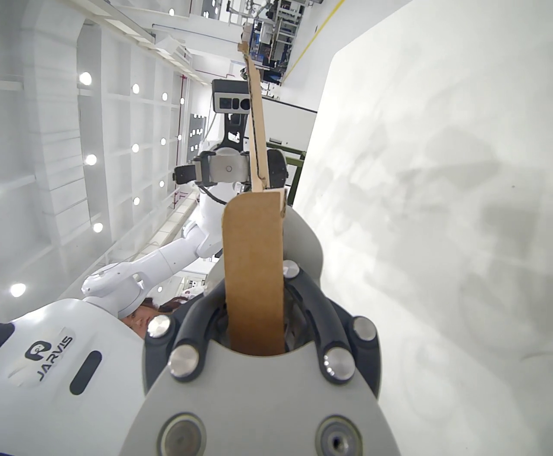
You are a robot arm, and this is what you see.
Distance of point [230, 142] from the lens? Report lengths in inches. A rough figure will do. 14 in
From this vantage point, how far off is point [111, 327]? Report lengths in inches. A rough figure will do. 15 in
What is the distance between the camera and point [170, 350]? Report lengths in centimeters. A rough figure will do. 6 cm
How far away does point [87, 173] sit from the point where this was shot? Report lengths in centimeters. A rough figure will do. 422 cm
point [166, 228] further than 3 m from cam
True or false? true
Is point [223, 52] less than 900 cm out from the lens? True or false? true
